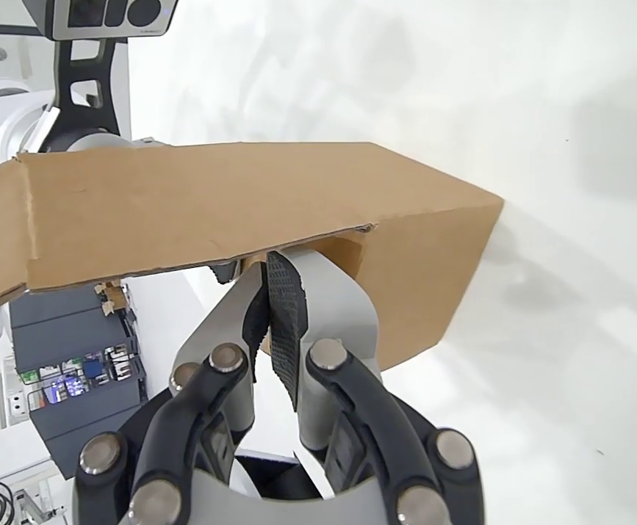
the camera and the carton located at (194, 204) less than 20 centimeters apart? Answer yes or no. yes
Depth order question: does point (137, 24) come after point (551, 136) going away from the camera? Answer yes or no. yes
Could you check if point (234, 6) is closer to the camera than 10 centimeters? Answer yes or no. no
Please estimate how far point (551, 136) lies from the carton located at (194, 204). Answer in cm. Roughly 13.2 centimeters in a straight line.
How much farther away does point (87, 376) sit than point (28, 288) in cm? Depth difference is 398.6 centimeters.
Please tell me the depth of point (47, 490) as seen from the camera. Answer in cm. 405.5 centimeters or so.
